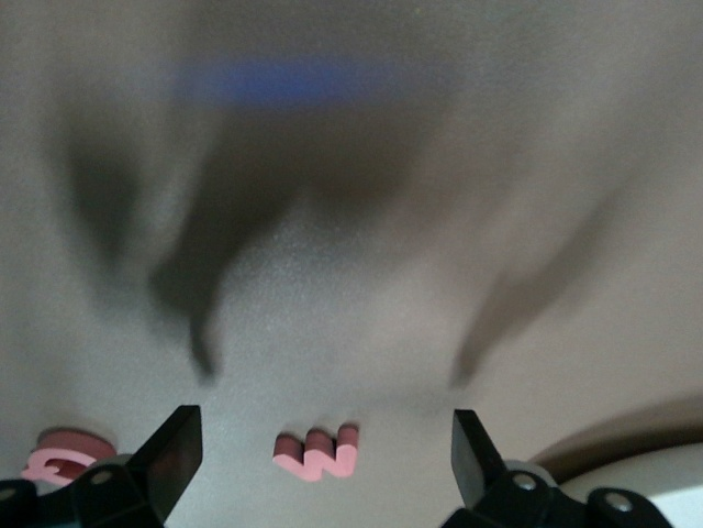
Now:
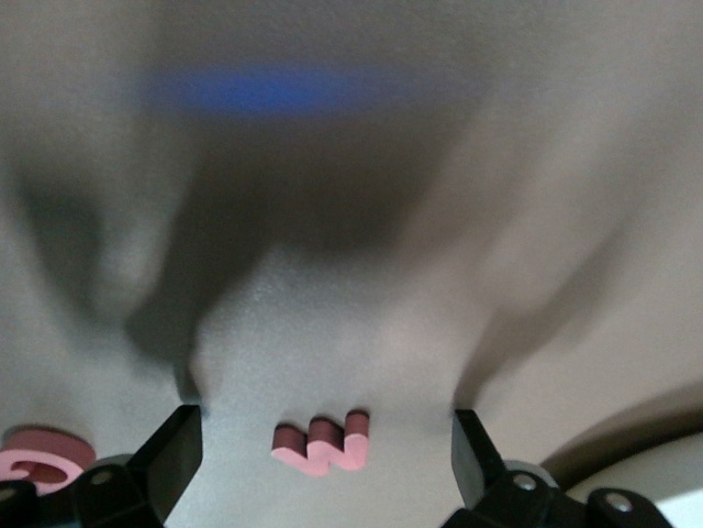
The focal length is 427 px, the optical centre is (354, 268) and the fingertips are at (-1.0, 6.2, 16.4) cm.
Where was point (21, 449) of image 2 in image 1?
[54, 448]
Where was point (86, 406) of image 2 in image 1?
[112, 409]
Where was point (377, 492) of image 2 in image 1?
[364, 498]
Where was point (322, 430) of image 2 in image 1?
[317, 440]
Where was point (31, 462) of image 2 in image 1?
[61, 460]
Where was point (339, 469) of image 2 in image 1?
[331, 475]
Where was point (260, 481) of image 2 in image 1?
[260, 484]
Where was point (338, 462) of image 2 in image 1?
[331, 469]
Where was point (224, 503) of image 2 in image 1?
[226, 504]
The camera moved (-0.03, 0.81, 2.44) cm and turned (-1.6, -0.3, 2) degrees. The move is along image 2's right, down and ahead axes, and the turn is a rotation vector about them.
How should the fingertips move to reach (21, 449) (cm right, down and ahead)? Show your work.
Match in image 1: (54, 448)
Lens distortion: small
With the camera's turn undone = (54, 448) rotated by (1.6, 0.3, -2) degrees = (67, 444)
Disparity in x = 67 − 21 = 46 px
Pixels from centre = 67 − 354 = -287 px
Depth = (focal length × move right − pixels from centre × move ahead) / disparity = (427 × (-0.03) − (-287) × 2.44) / 46 = (-12.81 − (-700.28)) / 46 = 687.47 / 46 = 14.9 cm
Right of the camera = (x − centre x) × depth / focal length = (21 − 354) × 14.9 / 427 = -11.6 cm
Down from the camera = (y − centre y) × depth / focal length = (449 − 268) × 14.9 / 427 = 6.3 cm
Offset = (right, down, depth) − fingertips = (-11.6, 6.3, 14.9) − (-1.0, 6.2, 16.4) = (-10.6, 0.1, -1.5) cm
If I closed now, would that point be between the fingertips? no
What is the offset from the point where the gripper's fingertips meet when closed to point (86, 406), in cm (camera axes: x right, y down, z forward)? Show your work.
Match in image 1: (112, 409)
Lens distortion: small
With the camera's turn undone = (112, 409) rotated by (1.6, 0.3, -2) degrees = (122, 404)
Disparity in x = 122 − 86 = 36 px
Pixels from centre = 122 − 354 = -232 px
Depth = (focal length × move right − pixels from centre × move ahead) / disparity = (427 × (-0.03) − (-232) × 2.44) / 36 = (-12.81 − (-566.08)) / 36 = 553.27 / 36 = 15.4 cm
Right of the camera = (x − centre x) × depth / focal length = (86 − 354) × 15.4 / 427 = -9.7 cm
Down from the camera = (y − centre y) × depth / focal length = (406 − 268) × 15.4 / 427 = 5.0 cm
Offset = (right, down, depth) − fingertips = (-9.7, 5.0, 15.4) − (-1.0, 6.2, 16.4) = (-8.7, -1.2, -1.0) cm
If I closed now, would that point be between the fingertips? no
